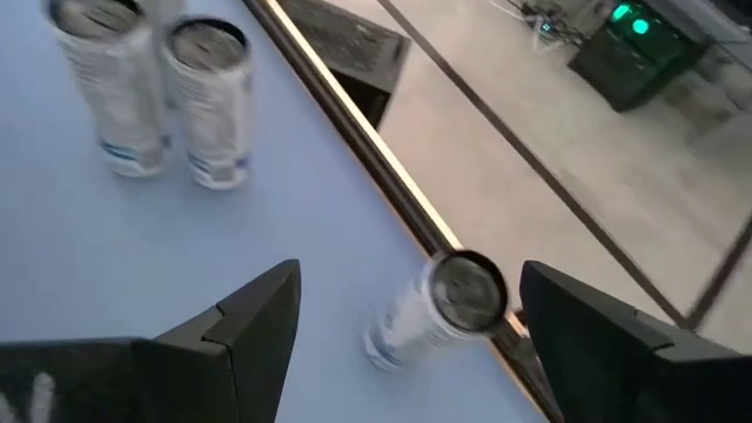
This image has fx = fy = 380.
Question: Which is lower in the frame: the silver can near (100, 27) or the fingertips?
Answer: the fingertips

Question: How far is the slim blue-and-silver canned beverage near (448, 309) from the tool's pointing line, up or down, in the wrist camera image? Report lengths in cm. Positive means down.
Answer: 7.7

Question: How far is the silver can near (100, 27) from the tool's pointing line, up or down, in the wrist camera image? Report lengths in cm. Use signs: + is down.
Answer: -8.2

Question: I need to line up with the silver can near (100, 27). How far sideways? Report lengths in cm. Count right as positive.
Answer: -19.6

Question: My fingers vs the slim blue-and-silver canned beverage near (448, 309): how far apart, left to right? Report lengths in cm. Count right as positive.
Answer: 2.8

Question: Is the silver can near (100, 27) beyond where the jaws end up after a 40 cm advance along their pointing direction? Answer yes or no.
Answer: no

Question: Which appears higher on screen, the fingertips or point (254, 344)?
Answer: the fingertips

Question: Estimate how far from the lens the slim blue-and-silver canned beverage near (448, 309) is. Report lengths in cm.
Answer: 22.4

